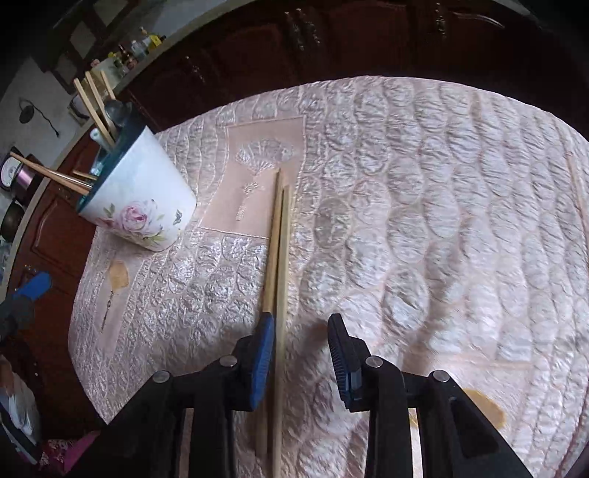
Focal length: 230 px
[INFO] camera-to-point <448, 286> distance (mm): 120
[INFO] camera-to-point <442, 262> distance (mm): 128
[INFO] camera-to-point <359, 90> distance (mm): 165
